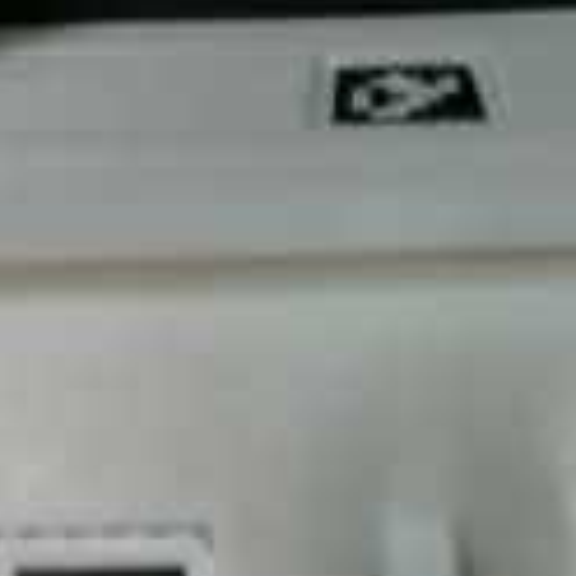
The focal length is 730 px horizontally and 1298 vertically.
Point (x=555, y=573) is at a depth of 7.0 cm.
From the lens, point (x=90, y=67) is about 9.7 cm away.
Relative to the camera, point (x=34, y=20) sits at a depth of 13.6 cm.
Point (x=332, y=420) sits 6.9 cm from the camera.
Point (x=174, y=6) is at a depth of 13.2 cm.
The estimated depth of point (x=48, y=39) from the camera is 13.1 cm.
